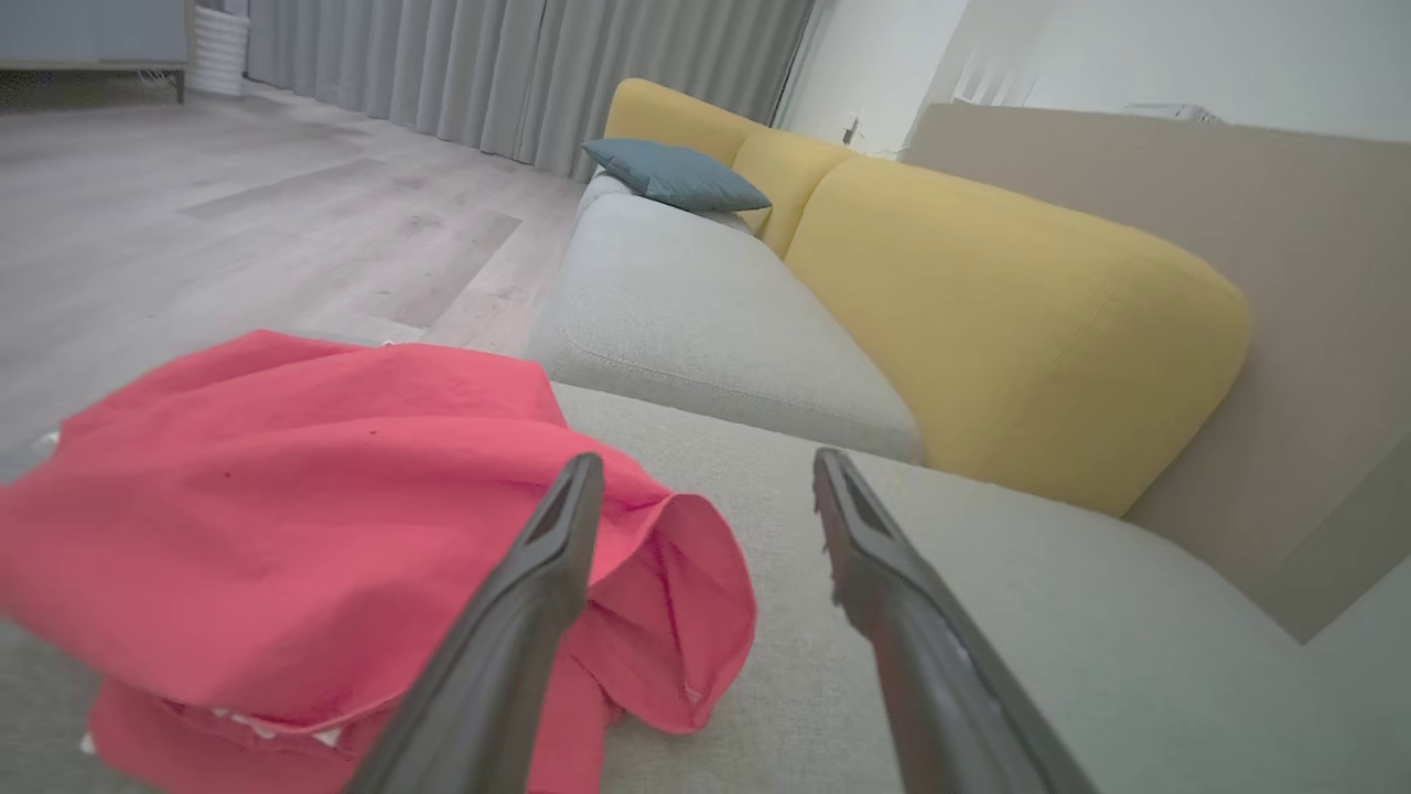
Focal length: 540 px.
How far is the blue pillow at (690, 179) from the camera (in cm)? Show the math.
Physical size ≈ 64.5 cm
Edge pixels: (584, 147), (770, 204)
Apparent size = √((770 - 584)² + (204 - 147)²) = 195 px
Depth = focal length × physical size / apparent size = 540 × 64.5 / 195 = 178.6 cm
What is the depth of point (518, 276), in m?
1.697
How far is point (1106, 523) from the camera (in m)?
0.627
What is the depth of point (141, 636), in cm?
14.2
